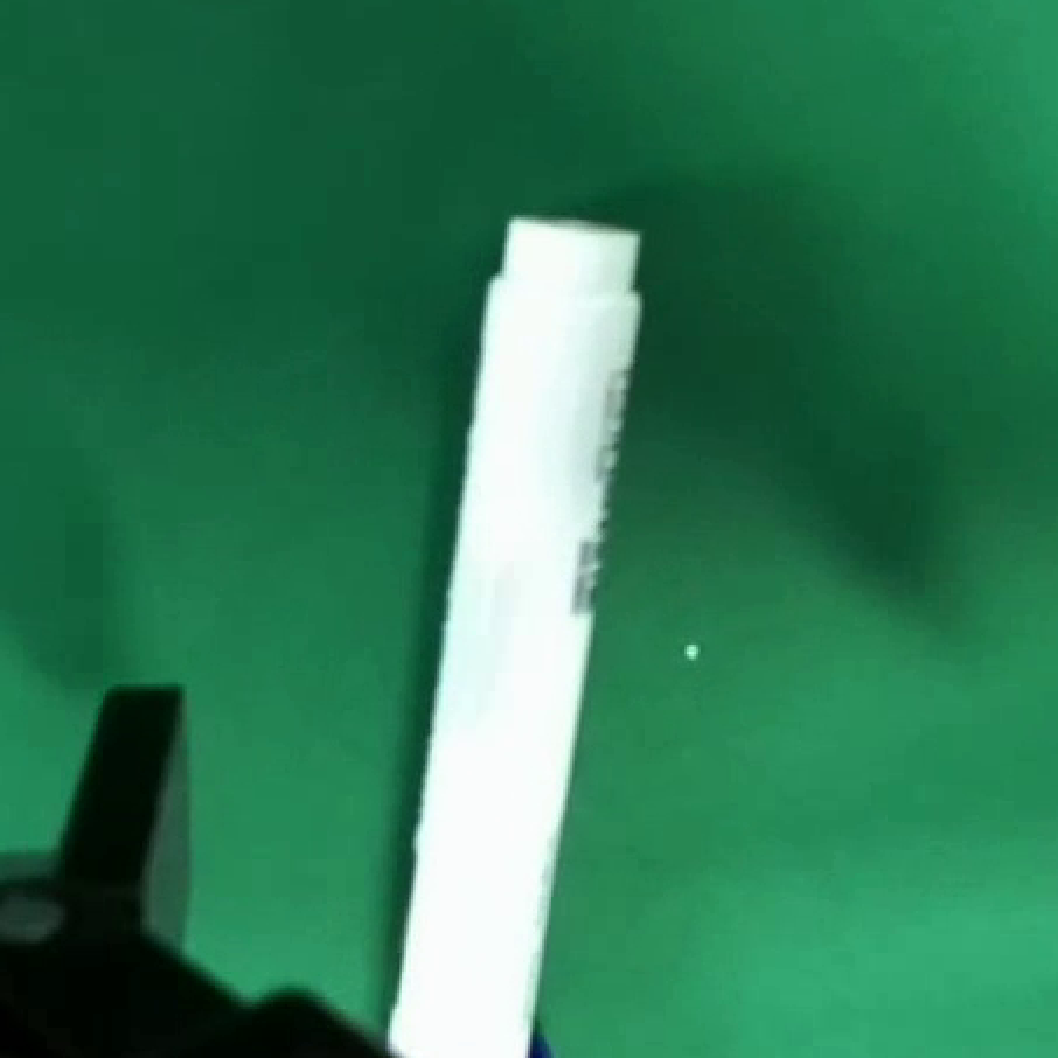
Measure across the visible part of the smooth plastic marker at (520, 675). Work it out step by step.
Real size ≈ 1.5 cm
Edges: (443, 667), (582, 683)
Size in pixels = √((582 - 443)² + (683 - 667)²) = 140 px
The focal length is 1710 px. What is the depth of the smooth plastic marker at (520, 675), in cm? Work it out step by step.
Depth = focal length · real size / size in pixels = 1710 · 1.5 / 140 = 18.3 cm
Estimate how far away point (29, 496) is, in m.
0.179
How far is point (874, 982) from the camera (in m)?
0.208
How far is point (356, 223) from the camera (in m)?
0.175
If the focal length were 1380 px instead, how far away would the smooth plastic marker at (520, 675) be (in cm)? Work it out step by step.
Depth = focal length · real size / size in pixels = 1380 · 1.5 / 140 = 14.8 cm
